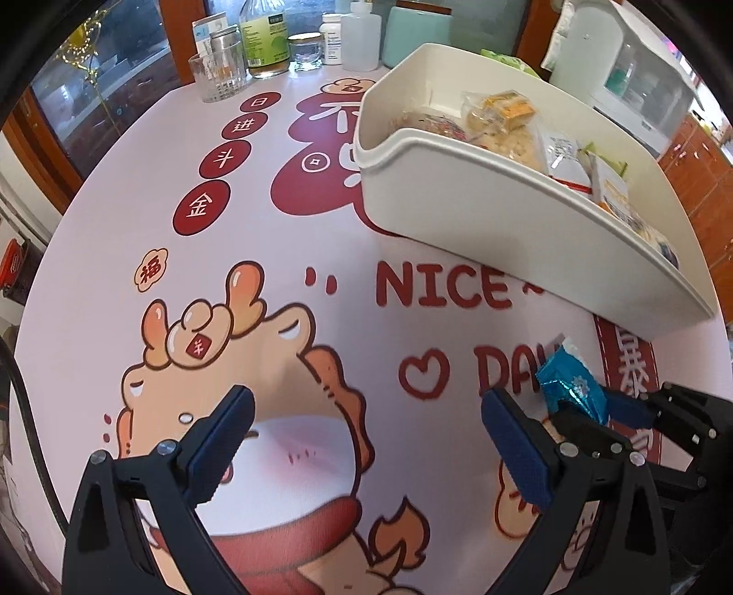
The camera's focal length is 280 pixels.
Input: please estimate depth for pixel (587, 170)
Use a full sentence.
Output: From where the picture was taken, pixel (587, 170) is about 6.9 inches away.
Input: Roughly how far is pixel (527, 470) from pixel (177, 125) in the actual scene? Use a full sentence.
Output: Taking depth into account, pixel (527, 470) and pixel (177, 125) are 19.4 inches apart.
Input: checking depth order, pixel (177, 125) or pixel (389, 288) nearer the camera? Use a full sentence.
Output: Weighing pixel (177, 125) against pixel (389, 288) for camera distance, the nearer is pixel (389, 288).
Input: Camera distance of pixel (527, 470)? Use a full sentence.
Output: In this image, the depth of pixel (527, 470) is roughly 2.6 inches.
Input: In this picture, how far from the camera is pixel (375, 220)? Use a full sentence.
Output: The camera is separated from pixel (375, 220) by 7.1 inches.
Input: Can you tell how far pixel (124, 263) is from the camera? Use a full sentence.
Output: The depth at pixel (124, 263) is 7.0 inches.
